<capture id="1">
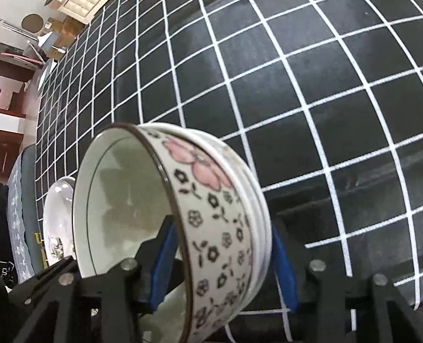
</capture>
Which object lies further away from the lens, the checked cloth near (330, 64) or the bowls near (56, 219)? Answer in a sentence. Comparing the checked cloth near (330, 64) with the bowls near (56, 219), the object at greater depth is the bowls.
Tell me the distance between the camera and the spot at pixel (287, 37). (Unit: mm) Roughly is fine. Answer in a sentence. Seen from the camera, the spot at pixel (287, 37) lies at a depth of 152 mm.
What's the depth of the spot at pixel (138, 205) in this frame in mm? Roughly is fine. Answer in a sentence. The camera sees the spot at pixel (138, 205) at a depth of 122 mm.
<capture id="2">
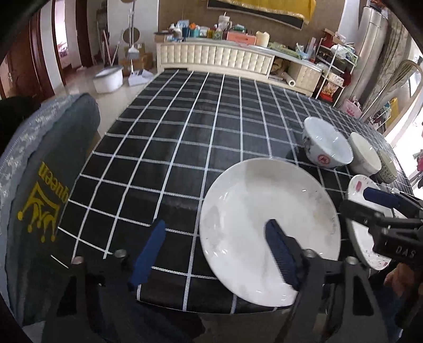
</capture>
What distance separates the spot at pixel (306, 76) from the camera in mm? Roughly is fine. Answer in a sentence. The z-distance from the camera to the spot at pixel (306, 76) is 1283 mm.
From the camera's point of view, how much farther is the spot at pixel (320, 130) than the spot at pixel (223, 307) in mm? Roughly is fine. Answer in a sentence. The offset in depth of the spot at pixel (320, 130) relative to the spot at pixel (223, 307) is 139 mm.
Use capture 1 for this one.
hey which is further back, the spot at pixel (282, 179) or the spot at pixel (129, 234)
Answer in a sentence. Of the spot at pixel (282, 179) and the spot at pixel (129, 234), the more distant from the viewpoint is the spot at pixel (282, 179).
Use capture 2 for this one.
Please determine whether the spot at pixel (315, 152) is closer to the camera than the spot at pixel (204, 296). nope
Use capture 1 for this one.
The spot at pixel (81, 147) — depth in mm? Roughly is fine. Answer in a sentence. Looking through the camera, the spot at pixel (81, 147) is about 292 mm away.
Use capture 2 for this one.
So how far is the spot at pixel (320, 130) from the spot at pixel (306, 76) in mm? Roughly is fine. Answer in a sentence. The direct distance between the spot at pixel (320, 130) and the spot at pixel (306, 76) works out to 1627 mm.
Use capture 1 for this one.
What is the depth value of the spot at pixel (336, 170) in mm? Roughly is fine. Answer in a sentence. In camera coordinates, the spot at pixel (336, 170) has a depth of 131 mm.
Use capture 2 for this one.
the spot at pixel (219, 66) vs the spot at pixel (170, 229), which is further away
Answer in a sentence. Looking at the spot at pixel (219, 66) and the spot at pixel (170, 229), the one further back is the spot at pixel (219, 66).
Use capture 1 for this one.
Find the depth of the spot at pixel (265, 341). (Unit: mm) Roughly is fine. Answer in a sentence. Looking through the camera, the spot at pixel (265, 341) is about 140 mm away.
